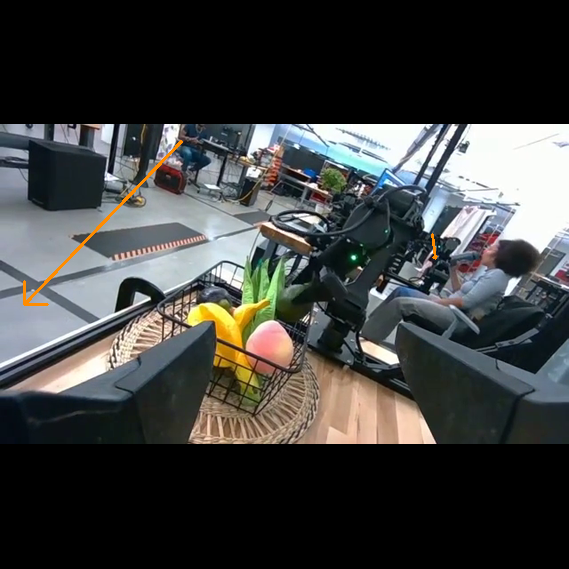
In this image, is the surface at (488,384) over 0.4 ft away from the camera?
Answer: nope
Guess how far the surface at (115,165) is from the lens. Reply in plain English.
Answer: About 13.1 ft from the camera.
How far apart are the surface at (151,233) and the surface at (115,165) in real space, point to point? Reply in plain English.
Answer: 5.8 ft
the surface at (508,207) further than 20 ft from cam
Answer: nope
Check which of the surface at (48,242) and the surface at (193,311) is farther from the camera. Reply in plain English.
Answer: My answer is the surface at (48,242).
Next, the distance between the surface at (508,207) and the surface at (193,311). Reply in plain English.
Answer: They're about 18.0 ft apart.
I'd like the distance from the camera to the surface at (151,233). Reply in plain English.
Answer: It's 9.9 ft away.
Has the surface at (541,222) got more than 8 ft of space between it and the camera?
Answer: yep
